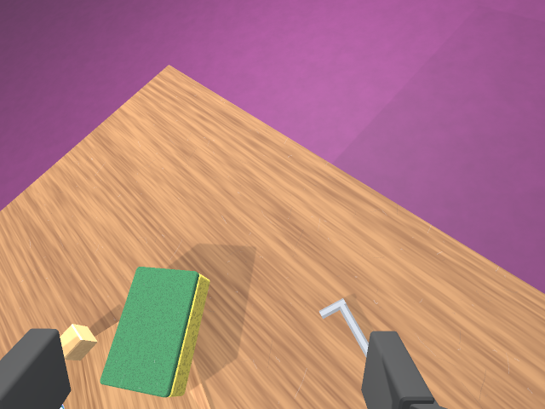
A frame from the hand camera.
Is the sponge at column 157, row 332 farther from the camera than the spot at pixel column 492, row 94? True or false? false
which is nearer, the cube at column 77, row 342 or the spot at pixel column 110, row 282 cube at column 77, row 342
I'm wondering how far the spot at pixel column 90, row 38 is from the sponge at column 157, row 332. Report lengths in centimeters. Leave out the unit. 227.3
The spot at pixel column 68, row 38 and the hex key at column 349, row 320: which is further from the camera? spot at pixel column 68, row 38
